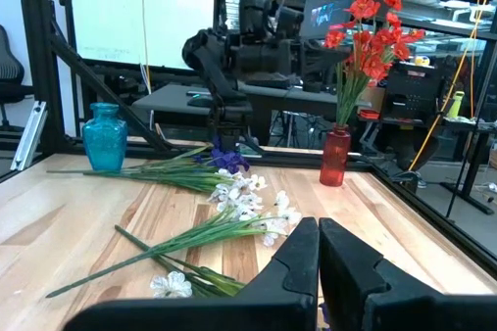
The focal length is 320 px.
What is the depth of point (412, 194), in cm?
66.0
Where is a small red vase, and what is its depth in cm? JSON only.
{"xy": [338, 137], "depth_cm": 65.3}
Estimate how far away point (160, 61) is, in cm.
300.0
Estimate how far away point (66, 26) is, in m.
2.775
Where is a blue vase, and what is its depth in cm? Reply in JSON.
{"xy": [105, 130], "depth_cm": 56.3}
